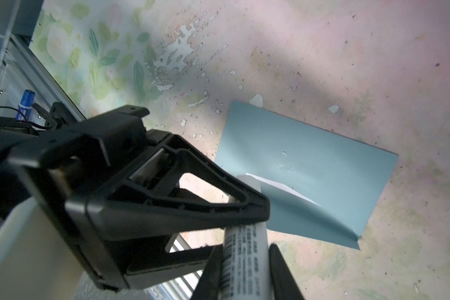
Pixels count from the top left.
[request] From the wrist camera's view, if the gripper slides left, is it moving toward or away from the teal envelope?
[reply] Away from
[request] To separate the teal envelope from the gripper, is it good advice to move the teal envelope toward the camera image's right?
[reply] Yes
